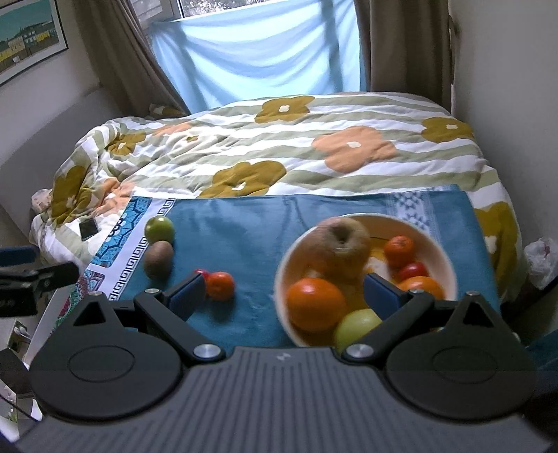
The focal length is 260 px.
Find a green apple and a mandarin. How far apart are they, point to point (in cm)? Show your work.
Green apple: at (357, 328), depth ≈ 21.0 cm
Mandarin: at (220, 286), depth ≈ 30.1 cm
Offset in the image plane ≈ 14.3 cm
Depth offset = 30.1 − 21.0 = 9.1 cm
Total distance = √(offset in the image plane² + depth offset²) = √(14.3² + 9.1²) = 16.9 cm
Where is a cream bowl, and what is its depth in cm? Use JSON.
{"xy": [436, 244], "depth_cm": 27.2}
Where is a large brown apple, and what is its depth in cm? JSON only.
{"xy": [338, 247], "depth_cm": 26.6}
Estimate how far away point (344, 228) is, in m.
0.278
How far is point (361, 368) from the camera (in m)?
0.050
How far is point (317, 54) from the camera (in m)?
1.342
